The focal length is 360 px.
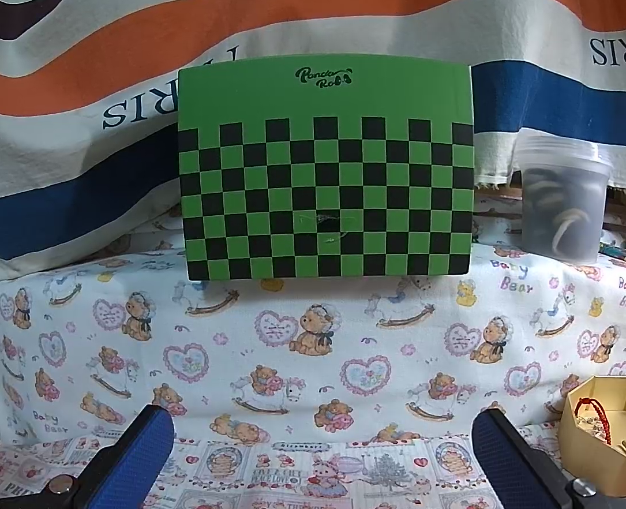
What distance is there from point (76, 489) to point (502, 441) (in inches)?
4.25

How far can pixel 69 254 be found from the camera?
10.98 inches

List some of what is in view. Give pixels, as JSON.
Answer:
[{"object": "gold box", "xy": [611, 468]}]

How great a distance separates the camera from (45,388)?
0.24 meters

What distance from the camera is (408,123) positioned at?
0.19 m

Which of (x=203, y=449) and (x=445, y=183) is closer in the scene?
(x=445, y=183)

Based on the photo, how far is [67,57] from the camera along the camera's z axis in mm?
218

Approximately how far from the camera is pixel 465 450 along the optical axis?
0.739ft

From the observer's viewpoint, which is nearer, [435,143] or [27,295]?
[435,143]

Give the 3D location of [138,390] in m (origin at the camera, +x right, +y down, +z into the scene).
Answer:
(-0.142, 0.106, 0.247)

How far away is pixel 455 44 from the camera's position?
0.27 m

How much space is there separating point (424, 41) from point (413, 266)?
23.9 cm

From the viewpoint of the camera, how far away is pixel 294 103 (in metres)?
0.19

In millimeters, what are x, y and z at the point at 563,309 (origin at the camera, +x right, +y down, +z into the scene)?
(199, 36, 229)

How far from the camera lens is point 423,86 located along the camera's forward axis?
0.18 meters

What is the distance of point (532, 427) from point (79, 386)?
15.76 inches

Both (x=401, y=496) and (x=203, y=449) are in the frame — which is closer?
(x=401, y=496)

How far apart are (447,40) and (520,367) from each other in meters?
0.29
